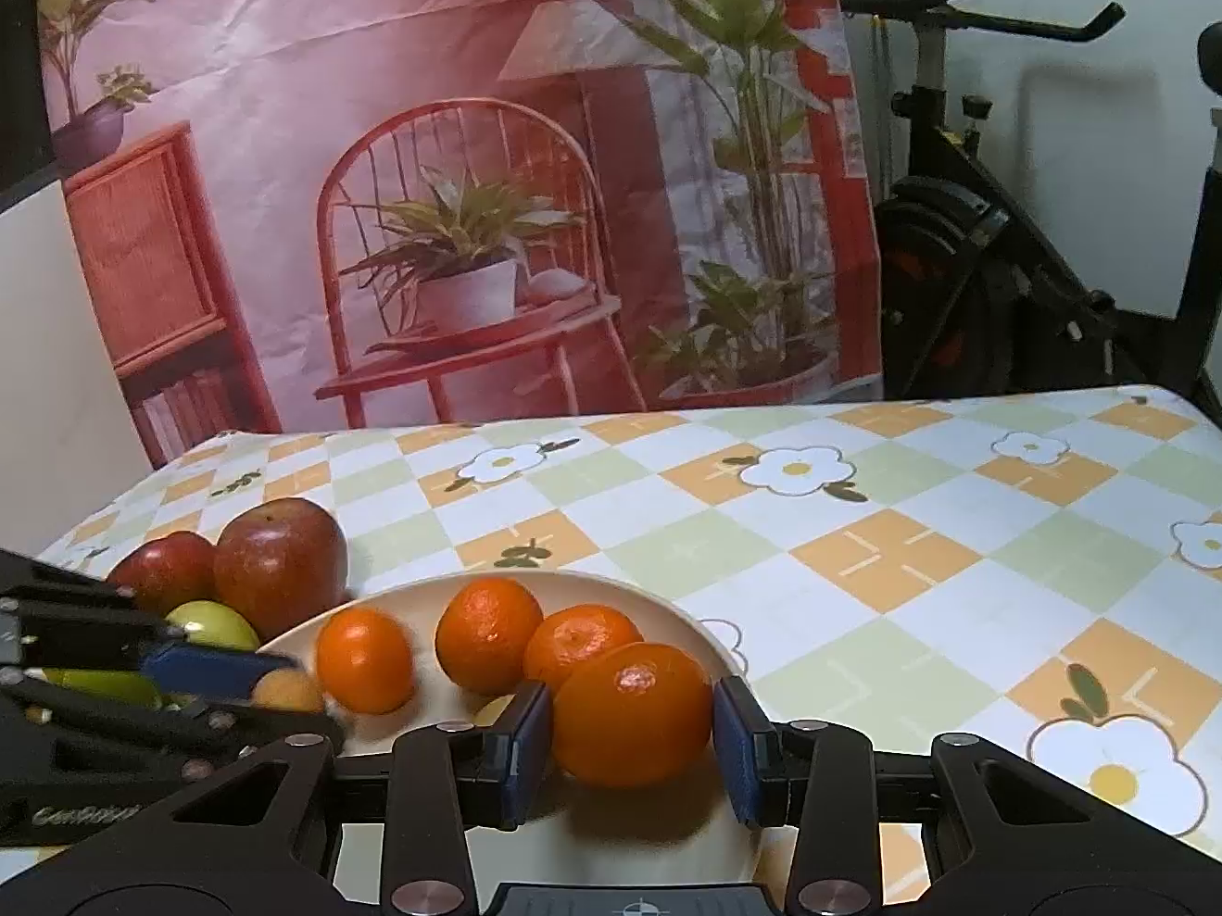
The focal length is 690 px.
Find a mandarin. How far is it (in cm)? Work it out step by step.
Location: (630, 720)
Edges: (632, 644), (632, 786)
Size in the image = 786 − 644 = 142 px
Real size ≈ 3.0 cm
Distance from the camera = focal length × real size / size in the image = 690 × 3.0 / 142 = 14.6 cm
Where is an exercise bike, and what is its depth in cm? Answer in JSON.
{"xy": [986, 310], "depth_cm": 104.9}
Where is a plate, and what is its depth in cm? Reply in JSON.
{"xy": [676, 833], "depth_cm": 14.5}
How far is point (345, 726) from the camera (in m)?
0.22
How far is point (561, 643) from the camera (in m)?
0.20
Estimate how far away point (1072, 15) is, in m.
0.80
